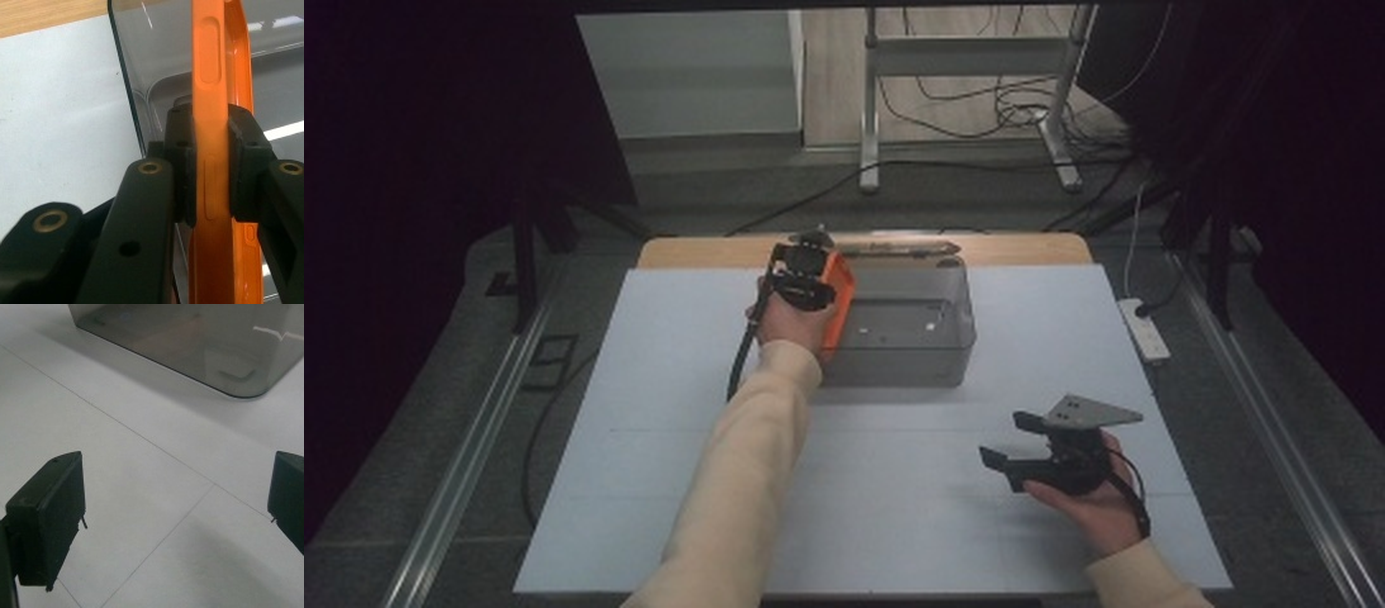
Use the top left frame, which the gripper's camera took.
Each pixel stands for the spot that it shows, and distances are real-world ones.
The spot at (3,123) and the spot at (0,62) sit about 5.0cm from each other.
Comparing the spot at (246,218) and the spot at (9,94), the more distant object is the spot at (9,94).
The estimated depth of the spot at (244,175) from the camera is 8.2cm.
Straight-line distance, the spot at (246,218) to the spot at (78,87): 16.8cm.
